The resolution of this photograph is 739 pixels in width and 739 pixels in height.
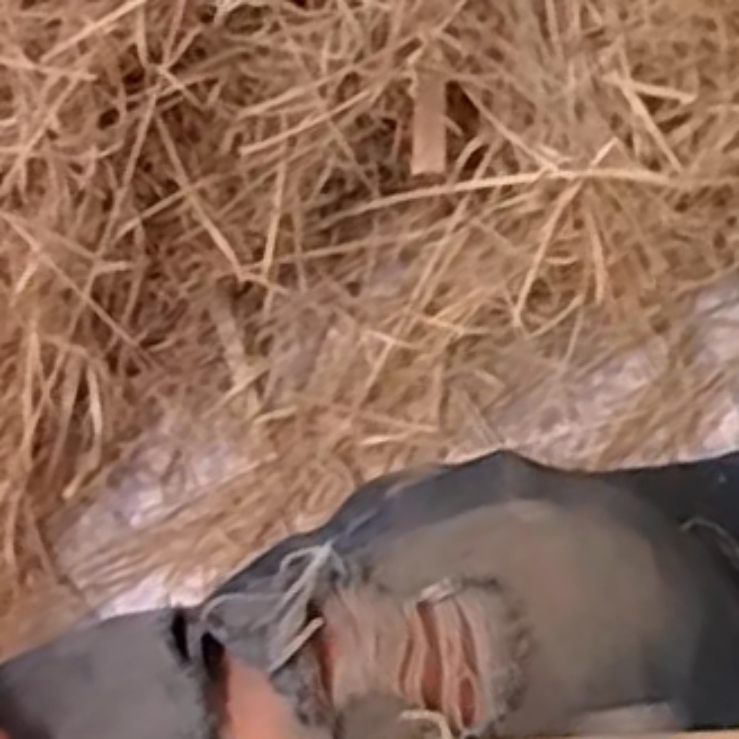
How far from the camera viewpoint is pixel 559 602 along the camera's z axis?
1.352ft

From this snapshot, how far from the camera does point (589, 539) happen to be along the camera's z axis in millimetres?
433

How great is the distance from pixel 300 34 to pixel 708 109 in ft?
0.992

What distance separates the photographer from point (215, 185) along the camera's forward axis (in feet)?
3.036

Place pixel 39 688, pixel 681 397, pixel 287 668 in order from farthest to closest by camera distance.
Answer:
pixel 681 397 > pixel 39 688 > pixel 287 668

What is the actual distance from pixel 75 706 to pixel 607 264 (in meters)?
0.604

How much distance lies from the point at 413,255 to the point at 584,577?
23.46 inches

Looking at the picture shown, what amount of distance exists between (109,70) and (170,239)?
137 millimetres

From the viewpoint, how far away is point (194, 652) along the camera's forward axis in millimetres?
419

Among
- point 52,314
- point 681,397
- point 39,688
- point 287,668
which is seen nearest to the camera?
point 287,668

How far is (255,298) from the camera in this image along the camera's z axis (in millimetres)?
957

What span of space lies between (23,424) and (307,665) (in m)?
0.541

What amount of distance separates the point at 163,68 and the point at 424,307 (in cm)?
25.3

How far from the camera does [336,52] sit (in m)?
0.859

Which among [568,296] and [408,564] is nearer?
[408,564]

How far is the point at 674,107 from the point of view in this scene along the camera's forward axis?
3.121 ft

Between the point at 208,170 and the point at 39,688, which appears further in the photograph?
the point at 208,170

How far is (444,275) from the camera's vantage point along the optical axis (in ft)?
3.196

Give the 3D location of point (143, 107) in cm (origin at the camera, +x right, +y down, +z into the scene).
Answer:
(-14.1, -16.4, 85.7)

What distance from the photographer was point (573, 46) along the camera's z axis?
926mm

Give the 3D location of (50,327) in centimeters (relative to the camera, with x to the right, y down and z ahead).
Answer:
(-21.0, -2.7, 90.0)

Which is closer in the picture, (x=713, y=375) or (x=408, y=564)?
(x=408, y=564)

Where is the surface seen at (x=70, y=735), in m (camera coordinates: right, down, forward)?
(-0.095, 0.117, 0.433)
